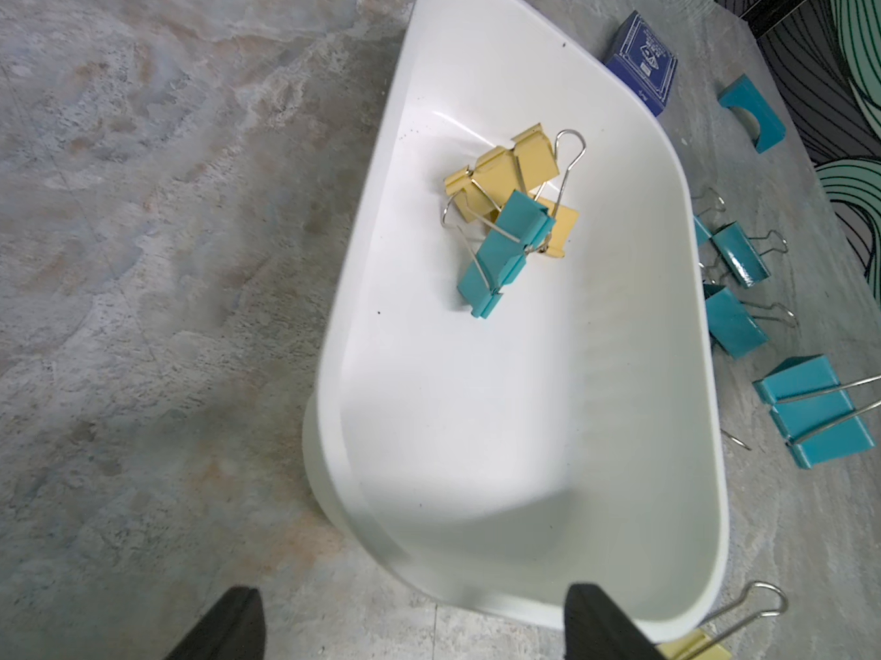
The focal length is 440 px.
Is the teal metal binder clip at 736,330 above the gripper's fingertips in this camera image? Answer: yes
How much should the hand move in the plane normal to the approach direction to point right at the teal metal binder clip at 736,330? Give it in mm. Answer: 239 mm to the right and 41 mm down
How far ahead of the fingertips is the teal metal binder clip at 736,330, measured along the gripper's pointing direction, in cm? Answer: approximately 23.6 cm
